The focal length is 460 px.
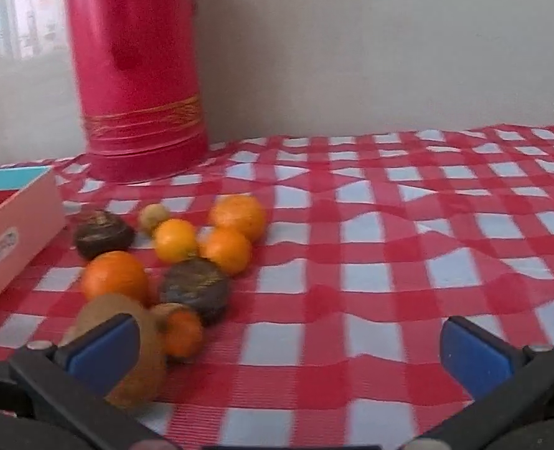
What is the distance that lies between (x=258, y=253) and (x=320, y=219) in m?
0.07

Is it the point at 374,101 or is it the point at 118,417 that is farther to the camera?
the point at 374,101

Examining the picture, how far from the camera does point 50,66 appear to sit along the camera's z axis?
0.59 meters

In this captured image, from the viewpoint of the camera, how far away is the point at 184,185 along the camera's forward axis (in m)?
0.46

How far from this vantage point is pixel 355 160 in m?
0.49

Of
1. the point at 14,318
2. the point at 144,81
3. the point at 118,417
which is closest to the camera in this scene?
the point at 118,417

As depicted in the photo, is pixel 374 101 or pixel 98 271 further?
pixel 374 101

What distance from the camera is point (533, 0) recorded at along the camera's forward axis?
0.50 m

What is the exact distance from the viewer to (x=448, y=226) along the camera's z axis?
1.096 feet

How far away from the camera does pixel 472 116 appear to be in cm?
57.3

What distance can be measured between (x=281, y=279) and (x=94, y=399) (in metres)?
0.23

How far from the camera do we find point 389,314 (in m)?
0.25

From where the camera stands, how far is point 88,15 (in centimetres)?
41.7

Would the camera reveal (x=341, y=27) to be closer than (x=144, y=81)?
No

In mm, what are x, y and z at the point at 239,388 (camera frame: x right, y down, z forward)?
(-18, 79, 213)

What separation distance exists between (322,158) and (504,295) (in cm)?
28.6

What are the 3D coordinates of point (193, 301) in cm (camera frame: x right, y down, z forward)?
(-4.6, 4.2, 25.0)

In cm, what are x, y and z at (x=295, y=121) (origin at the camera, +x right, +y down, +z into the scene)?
(2.5, -13.6, 59.9)

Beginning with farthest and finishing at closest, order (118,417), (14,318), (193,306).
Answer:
(14,318), (193,306), (118,417)

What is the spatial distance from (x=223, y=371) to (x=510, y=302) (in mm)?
165

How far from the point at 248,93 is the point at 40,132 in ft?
1.08

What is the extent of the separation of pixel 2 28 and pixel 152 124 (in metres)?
0.36

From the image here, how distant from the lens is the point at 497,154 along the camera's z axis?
0.47 metres
